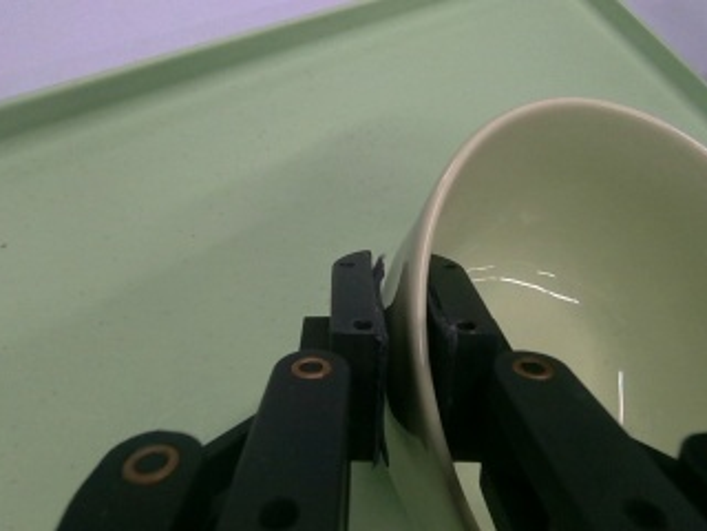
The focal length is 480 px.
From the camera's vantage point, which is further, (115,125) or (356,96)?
(356,96)

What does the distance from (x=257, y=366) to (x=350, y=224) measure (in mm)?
58

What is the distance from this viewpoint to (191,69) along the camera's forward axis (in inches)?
6.52

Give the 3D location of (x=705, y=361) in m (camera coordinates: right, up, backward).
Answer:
(0.096, -0.026, -0.131)

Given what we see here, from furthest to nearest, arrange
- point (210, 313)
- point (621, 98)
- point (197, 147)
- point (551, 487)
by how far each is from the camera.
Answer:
point (621, 98), point (197, 147), point (210, 313), point (551, 487)

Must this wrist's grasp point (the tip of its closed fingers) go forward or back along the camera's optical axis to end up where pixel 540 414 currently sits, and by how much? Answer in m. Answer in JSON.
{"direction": "back", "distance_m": 0.053}

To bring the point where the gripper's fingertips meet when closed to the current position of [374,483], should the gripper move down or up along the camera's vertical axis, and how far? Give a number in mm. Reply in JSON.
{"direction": "down", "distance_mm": 48}

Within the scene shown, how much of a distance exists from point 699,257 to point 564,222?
0.034 m

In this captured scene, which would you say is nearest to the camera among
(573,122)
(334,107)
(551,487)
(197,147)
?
(551,487)

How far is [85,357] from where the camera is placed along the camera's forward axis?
0.398ft

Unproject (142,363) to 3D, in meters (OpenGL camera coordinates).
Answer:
(-0.056, -0.026, -0.125)

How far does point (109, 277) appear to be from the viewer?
0.132m

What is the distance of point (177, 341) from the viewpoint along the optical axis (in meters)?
0.130

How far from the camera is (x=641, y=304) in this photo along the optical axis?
148 millimetres

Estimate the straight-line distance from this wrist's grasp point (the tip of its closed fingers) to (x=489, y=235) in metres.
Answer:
0.048

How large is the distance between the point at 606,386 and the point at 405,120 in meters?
0.122

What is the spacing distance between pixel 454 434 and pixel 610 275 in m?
0.101

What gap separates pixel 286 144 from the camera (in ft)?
0.560

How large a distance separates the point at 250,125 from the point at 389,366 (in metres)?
0.116

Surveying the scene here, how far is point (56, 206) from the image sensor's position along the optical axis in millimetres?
135

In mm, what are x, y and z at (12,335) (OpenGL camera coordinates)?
(-86, -18, -118)

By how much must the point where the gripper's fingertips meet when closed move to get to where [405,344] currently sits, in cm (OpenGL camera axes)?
(0.1, -0.5, 3.5)

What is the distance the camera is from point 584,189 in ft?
0.422

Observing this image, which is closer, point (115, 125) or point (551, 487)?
point (551, 487)

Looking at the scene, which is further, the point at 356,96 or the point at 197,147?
the point at 356,96

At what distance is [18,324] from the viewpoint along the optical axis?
0.120 metres
